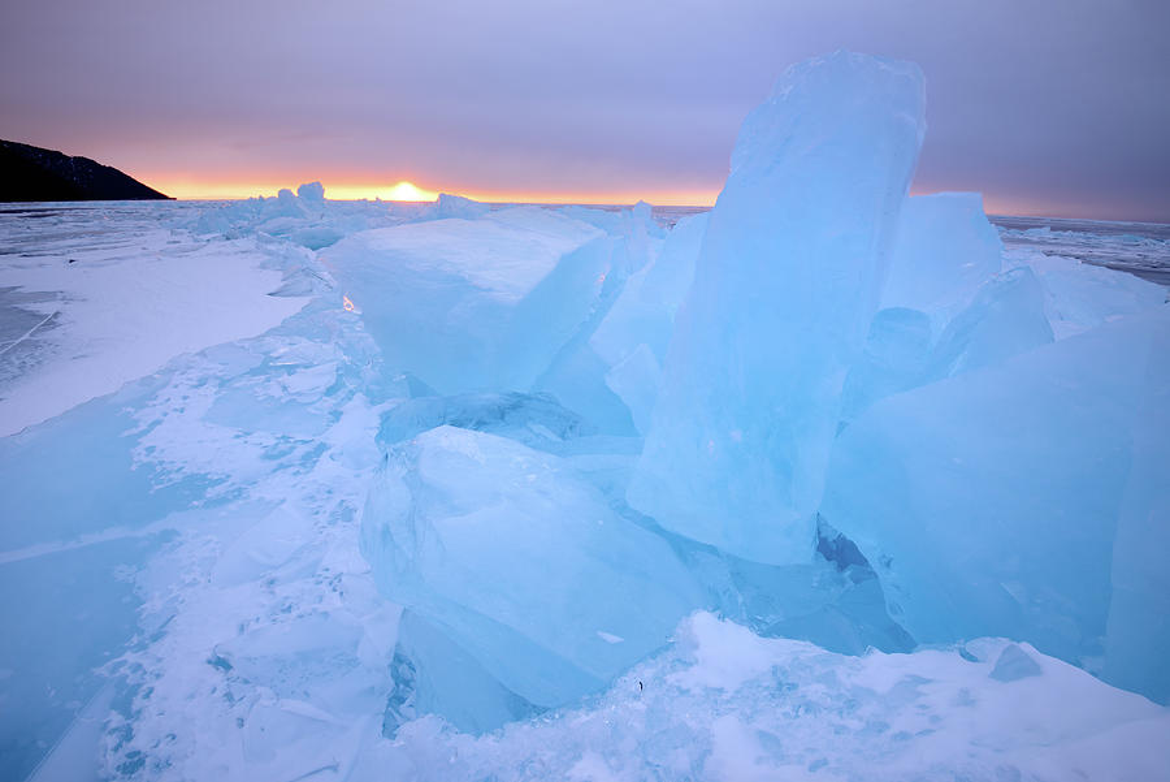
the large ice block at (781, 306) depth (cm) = 141.5
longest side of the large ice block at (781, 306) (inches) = 49.2
